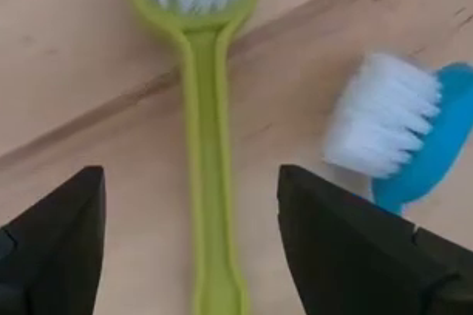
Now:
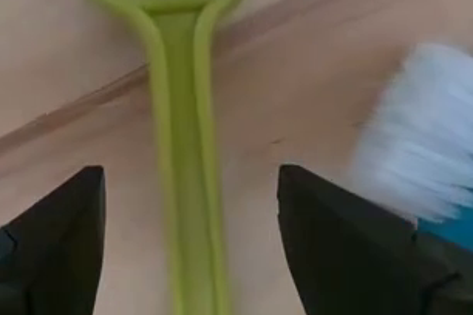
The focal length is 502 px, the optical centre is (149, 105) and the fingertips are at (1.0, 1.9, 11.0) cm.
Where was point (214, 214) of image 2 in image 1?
[227, 190]
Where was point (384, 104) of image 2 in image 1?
[345, 96]
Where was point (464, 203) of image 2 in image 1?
[401, 160]
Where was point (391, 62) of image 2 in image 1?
[350, 67]
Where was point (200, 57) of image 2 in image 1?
[219, 65]
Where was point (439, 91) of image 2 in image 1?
[384, 85]
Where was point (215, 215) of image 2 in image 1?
[228, 191]
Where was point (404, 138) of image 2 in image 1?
[360, 118]
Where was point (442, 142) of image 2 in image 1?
[386, 120]
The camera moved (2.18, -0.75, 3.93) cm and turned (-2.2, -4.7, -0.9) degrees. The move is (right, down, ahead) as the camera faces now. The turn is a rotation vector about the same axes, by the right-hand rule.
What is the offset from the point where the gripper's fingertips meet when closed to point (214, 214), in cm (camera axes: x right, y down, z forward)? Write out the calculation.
In image 1: (227, 190)
Lens distortion: small
Corrected for the turn = (227, 190) rotated by (2.2, 4.7, 0.9) degrees = (268, 173)
Parallax in x = 268 - 214 = 54 px
Pixels from centre = 268 - 149 = 119 px
Depth = (focal length · move right - pixels from centre · move ahead) / parallax = (502 · 2.18 - 119 · 3.93) / 54 = (1094.36 - 467.67) / 54 = 626.69 / 54 = 11.6 cm
Right of the camera = (x - centre x) · depth / focal length = (214 - 149) · 11.6 / 502 = 1.5 cm
Down from the camera = (y - centre y) · depth / focal length = (214 - 105) · 11.6 / 502 = 2.5 cm
From the fingertips = (right, down, depth) - fingertips = (1.5, 2.5, 11.6) - (1.0, 1.9, 11.0) = (0.5, 0.6, 0.6) cm
Between the fingers? yes
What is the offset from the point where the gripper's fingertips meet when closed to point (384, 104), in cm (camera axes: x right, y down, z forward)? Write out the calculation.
In image 1: (345, 96)
Lens distortion: small
Corrected for the turn = (345, 96) rotated by (2.2, 4.7, 0.9) degrees = (395, 80)
Parallax in y = 80 - 104 = -24 px
Pixels from centre = 80 - 105 = -25 px
Depth = (focal length · move down - pixels from centre · move ahead) / parallax = (502 · (-0.75) - (-25) · 3.93) / (-24) = (-376.5 - (-98.25)) / (-24) = -278.25 / (-24) = 11.6 cm
Right of the camera = (x - centre x) · depth / focal length = (384 - 149) · 11.6 / 502 = 5.4 cm
Down from the camera = (y - centre y) · depth / focal length = (104 - 105) · 11.6 / 502 = 0.0 cm
From the fingertips = (right, down, depth) - fingertips = (5.4, 0.0, 11.6) - (1.0, 1.9, 11.0) = (4.4, -1.9, 0.6) cm
Between the fingers? maybe
